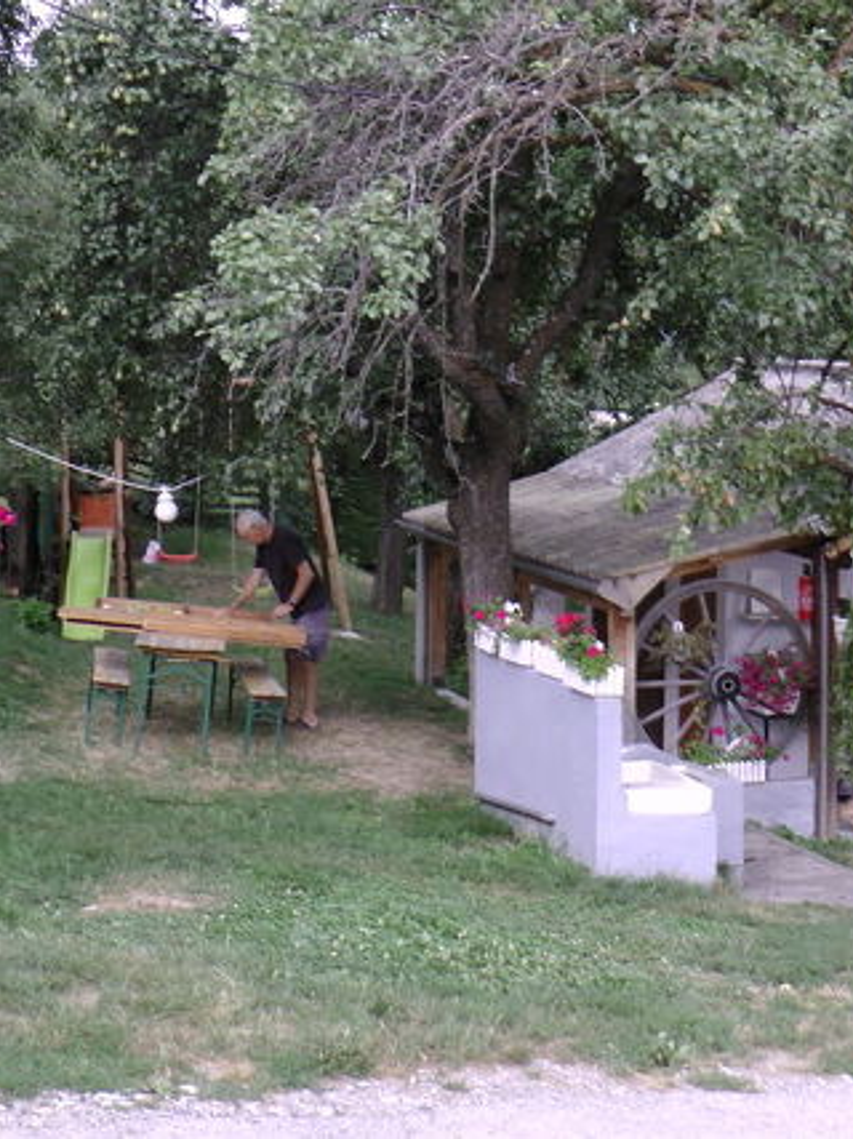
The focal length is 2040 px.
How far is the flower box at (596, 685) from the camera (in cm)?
1171.9
